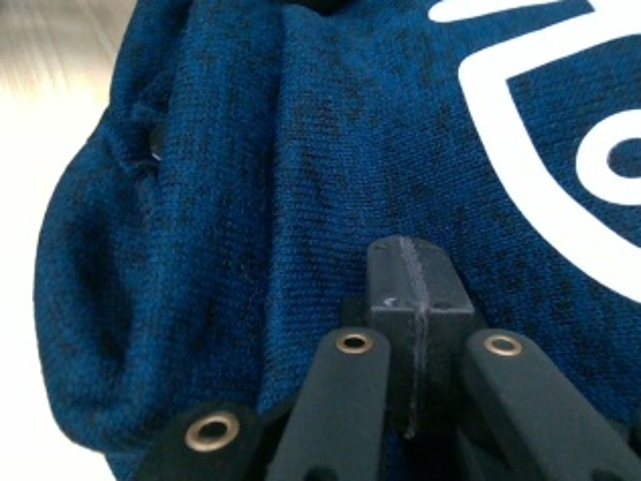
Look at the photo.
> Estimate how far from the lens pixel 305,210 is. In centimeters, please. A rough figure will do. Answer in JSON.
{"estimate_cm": 11}
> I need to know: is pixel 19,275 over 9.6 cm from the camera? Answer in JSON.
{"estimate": true}
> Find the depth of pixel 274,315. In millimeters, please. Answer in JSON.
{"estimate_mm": 97}
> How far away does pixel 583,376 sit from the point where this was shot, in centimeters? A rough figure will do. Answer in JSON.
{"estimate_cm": 9}
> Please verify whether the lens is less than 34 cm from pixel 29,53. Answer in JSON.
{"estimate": true}
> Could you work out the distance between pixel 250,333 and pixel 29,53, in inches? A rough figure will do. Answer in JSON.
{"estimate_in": 8}
